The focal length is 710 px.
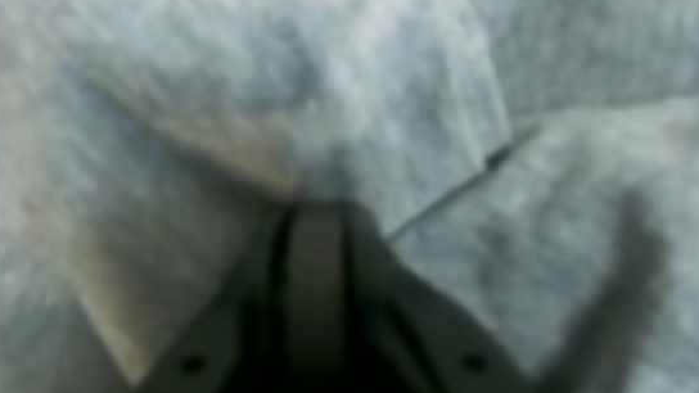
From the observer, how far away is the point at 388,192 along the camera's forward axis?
11.9cm

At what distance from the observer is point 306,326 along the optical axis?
0.299 feet

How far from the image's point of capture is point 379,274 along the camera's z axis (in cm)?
9.8

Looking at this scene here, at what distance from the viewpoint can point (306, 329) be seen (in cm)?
9.1

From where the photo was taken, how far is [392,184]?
0.12 m
